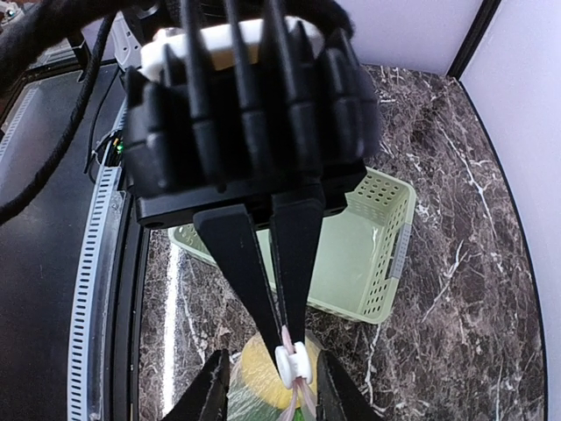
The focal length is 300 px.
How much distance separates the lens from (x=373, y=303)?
36.9cm

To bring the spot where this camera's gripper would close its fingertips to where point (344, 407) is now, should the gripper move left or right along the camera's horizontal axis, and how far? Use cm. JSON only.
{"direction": "right", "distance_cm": 1.7}

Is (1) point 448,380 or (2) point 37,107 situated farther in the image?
(2) point 37,107

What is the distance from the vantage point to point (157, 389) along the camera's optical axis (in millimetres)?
352

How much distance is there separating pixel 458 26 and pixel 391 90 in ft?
0.96

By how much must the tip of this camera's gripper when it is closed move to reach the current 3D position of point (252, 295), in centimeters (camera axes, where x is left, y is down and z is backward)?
(0.8, -2.1, -1.3)

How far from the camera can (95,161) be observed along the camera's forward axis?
50.9 centimetres

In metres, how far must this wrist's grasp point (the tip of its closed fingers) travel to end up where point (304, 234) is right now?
0.05

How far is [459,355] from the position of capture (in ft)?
1.23

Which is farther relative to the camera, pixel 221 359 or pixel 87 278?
pixel 87 278

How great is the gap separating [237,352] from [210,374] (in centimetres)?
34.3

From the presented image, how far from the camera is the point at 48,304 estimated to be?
1.278 feet

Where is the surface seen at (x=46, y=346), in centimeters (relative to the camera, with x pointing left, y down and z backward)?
(36.8, 22.1, -36.0)

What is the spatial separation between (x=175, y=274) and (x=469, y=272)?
48.3 cm

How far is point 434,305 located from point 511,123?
457 mm

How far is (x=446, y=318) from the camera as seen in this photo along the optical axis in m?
0.40

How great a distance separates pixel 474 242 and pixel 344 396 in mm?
523

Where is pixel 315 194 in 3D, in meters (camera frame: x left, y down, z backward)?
(-0.015, -0.006, -0.107)

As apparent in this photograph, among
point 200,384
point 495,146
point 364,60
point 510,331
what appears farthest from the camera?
point 364,60

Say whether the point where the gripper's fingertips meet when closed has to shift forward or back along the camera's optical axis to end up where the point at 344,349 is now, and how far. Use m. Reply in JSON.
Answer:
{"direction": "forward", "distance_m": 0.293}

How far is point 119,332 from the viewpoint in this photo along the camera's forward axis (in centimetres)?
38.2

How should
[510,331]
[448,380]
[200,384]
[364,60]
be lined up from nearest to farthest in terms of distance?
[200,384]
[448,380]
[510,331]
[364,60]

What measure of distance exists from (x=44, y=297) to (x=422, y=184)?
0.70 m

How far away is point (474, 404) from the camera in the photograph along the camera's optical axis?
336 millimetres

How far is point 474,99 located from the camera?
0.63m

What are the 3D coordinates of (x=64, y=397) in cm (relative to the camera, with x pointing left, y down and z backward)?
(32.5, 29.1, -32.8)
